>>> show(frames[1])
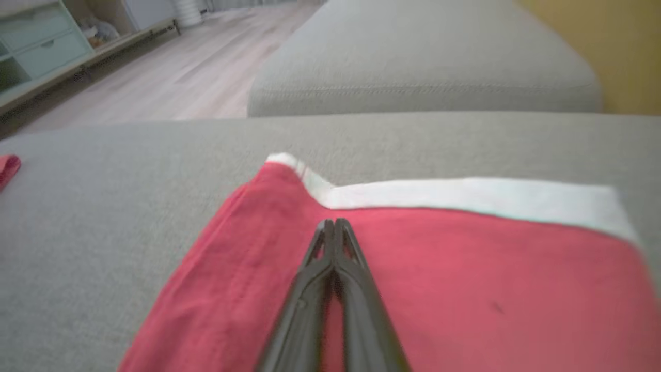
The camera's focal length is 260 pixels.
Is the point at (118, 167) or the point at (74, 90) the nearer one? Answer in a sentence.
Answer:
Checking the point at (118, 167) against the point at (74, 90), the one with less depth is the point at (118, 167).
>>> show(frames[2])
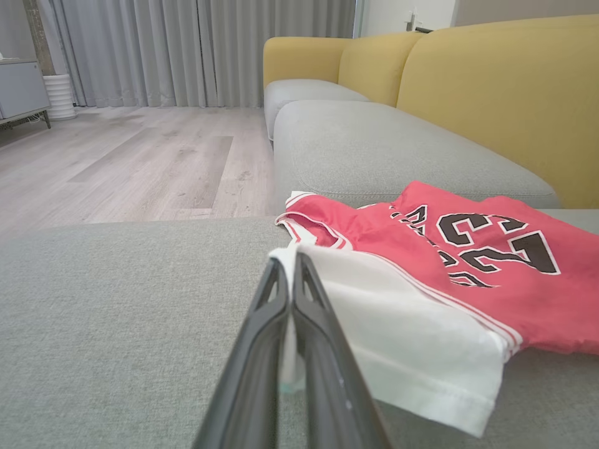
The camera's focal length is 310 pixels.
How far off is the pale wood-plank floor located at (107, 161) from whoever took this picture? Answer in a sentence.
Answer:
Relative to the camera, the pale wood-plank floor located at (107, 161) sits at a depth of 165.4 cm.
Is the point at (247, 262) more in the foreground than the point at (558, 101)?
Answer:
yes
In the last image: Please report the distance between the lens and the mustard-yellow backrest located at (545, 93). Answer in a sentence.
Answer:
The estimated depth of the mustard-yellow backrest located at (545, 93) from the camera is 73.4 cm.
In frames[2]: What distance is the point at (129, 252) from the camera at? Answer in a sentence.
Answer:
As far as I can tell, the point at (129, 252) is 29.4 cm from the camera.
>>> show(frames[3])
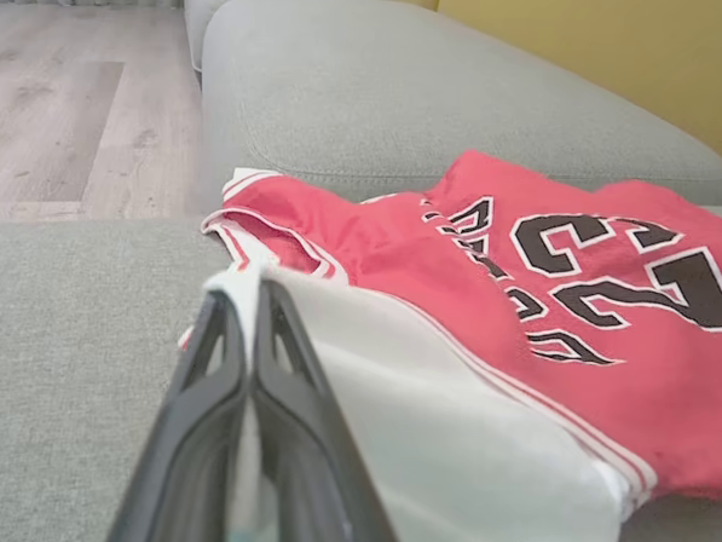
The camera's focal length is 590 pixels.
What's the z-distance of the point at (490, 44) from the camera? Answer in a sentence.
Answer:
The camera's distance to the point at (490, 44) comes out to 106.5 cm.
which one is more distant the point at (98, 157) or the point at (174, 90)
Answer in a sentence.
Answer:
From the camera's viewpoint, the farther of the point at (98, 157) and the point at (174, 90) is the point at (174, 90).
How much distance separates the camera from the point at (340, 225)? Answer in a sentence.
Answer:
The distance from the camera to the point at (340, 225) is 34.3 cm.
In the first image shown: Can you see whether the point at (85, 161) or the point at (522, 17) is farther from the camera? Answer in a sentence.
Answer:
Between the point at (522, 17) and the point at (85, 161), the one that lies farther from the camera is the point at (522, 17).
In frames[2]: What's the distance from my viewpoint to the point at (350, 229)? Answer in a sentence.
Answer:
The point at (350, 229) has a depth from the camera of 32.9 cm.
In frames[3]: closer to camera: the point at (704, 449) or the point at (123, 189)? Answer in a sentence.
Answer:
Looking at the point at (704, 449) and the point at (123, 189), the camera sits closer to the point at (704, 449).
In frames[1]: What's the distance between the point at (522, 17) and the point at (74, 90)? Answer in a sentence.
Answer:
Going straight from the point at (522, 17) to the point at (74, 90) covers 246.9 cm.
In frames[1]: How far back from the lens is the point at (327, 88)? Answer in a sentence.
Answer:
The camera sees the point at (327, 88) at a depth of 38.8 cm.
